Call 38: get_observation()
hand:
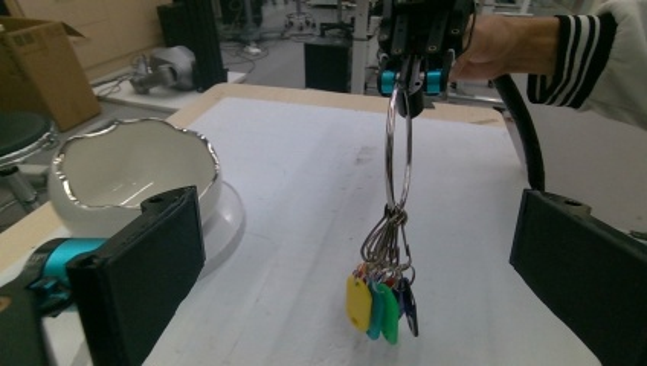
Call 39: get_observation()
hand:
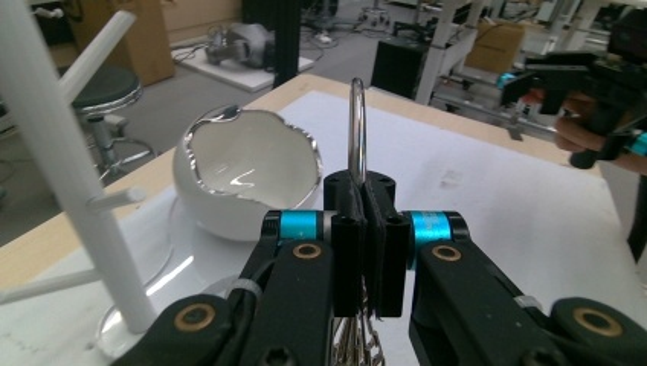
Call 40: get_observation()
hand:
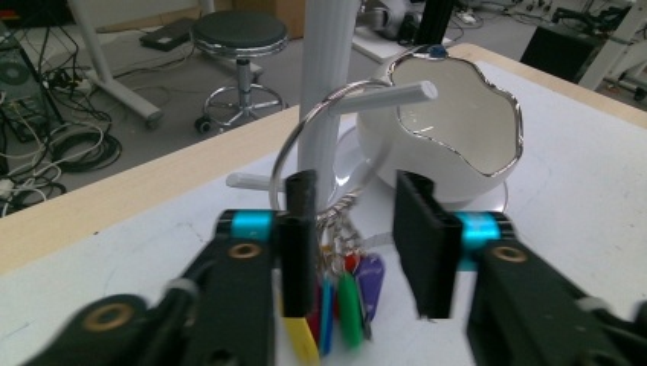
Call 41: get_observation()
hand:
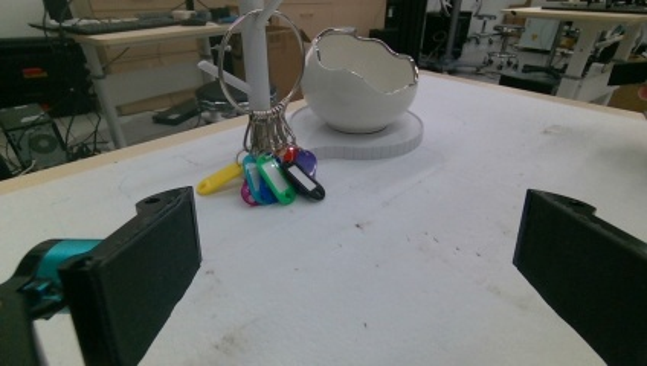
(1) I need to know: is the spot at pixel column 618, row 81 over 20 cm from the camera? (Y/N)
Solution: Y
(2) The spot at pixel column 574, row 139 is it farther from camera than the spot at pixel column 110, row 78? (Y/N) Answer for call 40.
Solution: N
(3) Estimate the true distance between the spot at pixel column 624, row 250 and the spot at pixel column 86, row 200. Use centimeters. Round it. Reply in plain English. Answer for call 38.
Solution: Somewhere around 34 cm.
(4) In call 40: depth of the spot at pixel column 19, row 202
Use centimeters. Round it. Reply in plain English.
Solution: About 104 cm.
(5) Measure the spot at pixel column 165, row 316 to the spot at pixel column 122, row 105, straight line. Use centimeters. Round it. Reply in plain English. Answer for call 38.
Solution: Roughly 242 cm.
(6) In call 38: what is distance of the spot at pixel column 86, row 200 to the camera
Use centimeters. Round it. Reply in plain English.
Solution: The spot at pixel column 86, row 200 sits about 28 cm away.
